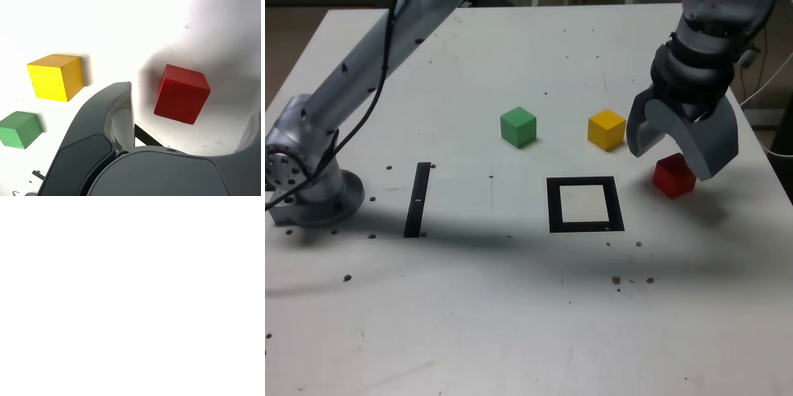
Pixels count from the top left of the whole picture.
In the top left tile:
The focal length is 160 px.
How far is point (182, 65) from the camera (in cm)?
16.7
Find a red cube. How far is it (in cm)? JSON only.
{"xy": [181, 94], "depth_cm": 14.0}
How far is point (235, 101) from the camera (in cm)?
17.3
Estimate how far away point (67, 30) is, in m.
0.18
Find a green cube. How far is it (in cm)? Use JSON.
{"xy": [19, 129], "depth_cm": 22.8}
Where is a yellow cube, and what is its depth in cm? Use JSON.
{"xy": [56, 77], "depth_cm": 16.1}
